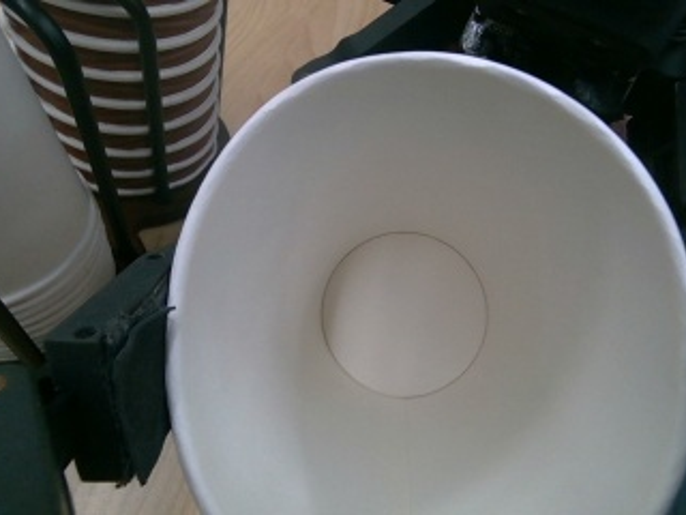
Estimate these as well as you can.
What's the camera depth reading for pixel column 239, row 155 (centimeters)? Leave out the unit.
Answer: 8.2
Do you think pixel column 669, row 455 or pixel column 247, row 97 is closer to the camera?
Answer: pixel column 669, row 455
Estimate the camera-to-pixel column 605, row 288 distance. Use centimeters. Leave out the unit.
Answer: 8.6
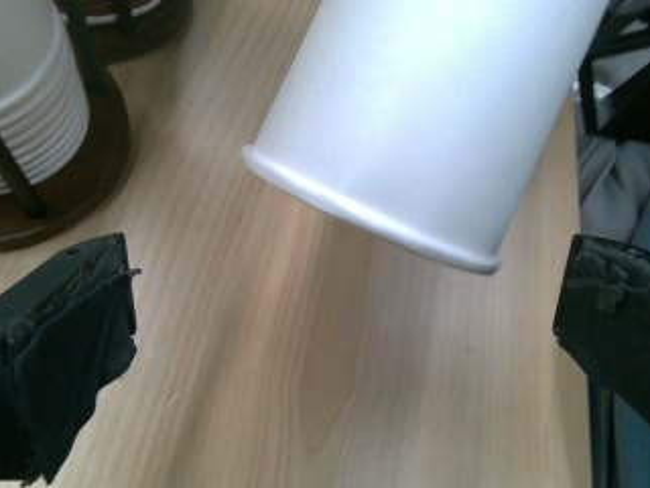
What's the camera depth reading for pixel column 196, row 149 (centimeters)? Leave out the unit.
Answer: 20.8
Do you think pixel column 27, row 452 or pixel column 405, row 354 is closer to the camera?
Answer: pixel column 27, row 452
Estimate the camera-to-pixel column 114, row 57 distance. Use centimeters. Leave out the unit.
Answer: 20.9
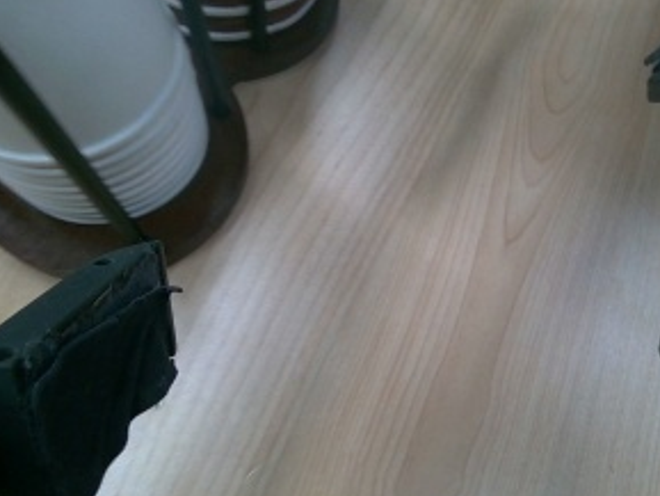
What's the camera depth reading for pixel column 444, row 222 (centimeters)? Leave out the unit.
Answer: 20.9
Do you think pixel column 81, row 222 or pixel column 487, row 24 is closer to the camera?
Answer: pixel column 81, row 222
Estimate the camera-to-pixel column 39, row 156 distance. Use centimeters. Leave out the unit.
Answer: 14.6
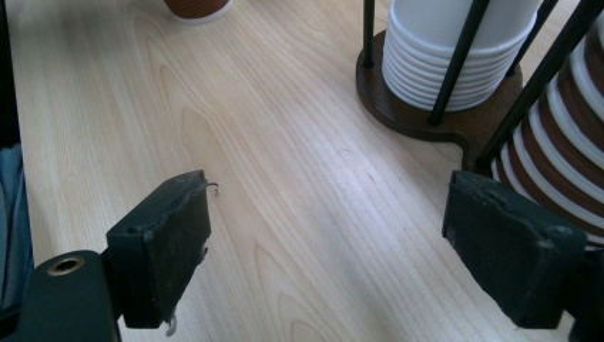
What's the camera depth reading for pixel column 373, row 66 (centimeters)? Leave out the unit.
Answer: 22.0
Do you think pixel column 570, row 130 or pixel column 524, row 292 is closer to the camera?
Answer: pixel column 524, row 292
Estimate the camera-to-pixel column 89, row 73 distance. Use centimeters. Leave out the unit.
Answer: 27.7
